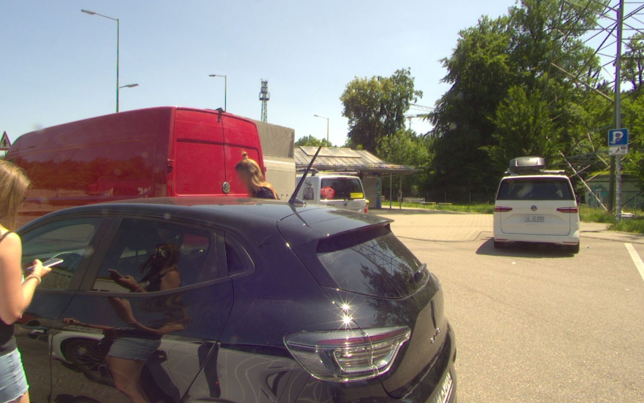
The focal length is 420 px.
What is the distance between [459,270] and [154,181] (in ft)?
19.5

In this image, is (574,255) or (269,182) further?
(574,255)

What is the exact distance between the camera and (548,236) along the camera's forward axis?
10099 mm

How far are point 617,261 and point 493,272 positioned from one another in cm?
347

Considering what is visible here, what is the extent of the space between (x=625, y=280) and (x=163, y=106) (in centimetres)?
789

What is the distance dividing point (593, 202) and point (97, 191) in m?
43.8

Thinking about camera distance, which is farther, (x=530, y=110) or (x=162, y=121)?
(x=530, y=110)

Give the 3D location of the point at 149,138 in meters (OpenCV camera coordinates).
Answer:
(-2.11, -0.74, 4.96)

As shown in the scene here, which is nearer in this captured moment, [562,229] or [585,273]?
[585,273]

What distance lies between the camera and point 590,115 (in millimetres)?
56554

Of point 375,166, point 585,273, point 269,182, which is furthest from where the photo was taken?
point 375,166

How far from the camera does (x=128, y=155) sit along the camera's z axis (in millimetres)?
5176

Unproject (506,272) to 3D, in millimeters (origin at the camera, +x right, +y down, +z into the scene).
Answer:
(3428, 1268, 8112)

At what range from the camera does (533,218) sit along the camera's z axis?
10.3 meters

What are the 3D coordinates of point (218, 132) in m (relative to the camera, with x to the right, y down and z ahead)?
(-1.36, -0.87, 5.40)

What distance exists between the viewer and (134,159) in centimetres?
510

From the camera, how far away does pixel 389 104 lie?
64.0 m

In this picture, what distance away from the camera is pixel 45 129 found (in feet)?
21.5

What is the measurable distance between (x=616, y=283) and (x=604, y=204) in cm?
3597

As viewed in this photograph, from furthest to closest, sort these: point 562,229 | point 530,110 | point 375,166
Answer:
point 530,110
point 375,166
point 562,229

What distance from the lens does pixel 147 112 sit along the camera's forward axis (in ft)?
16.7

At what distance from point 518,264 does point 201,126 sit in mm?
7031

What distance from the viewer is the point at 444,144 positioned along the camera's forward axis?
51.4m
